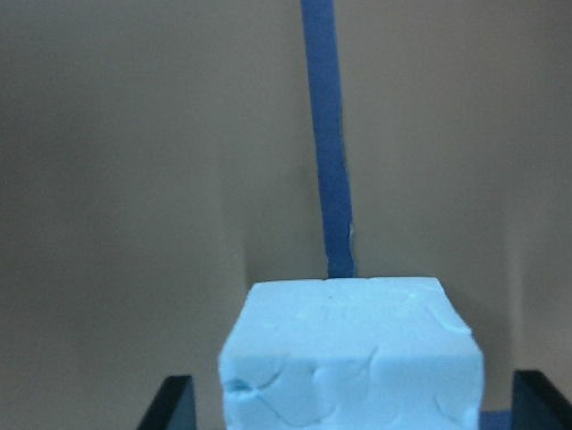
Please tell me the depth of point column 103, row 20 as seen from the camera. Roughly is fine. Around 0.17 m.
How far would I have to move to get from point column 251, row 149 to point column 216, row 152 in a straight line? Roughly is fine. roughly 0.01 m
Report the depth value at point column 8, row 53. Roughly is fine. Looks like 0.18 m.
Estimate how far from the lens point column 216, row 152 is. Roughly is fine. Estimated at 0.17 m.
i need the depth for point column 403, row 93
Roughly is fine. It's about 0.16 m away.
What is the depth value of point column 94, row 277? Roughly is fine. Around 0.19 m.
